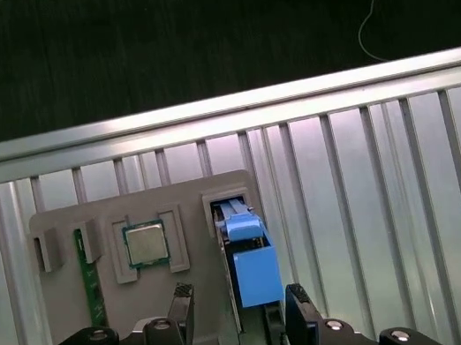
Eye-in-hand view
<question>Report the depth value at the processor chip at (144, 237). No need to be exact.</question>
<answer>Looks like 30 cm.</answer>
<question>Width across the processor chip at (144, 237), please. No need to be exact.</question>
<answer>I'd say 3 cm.</answer>
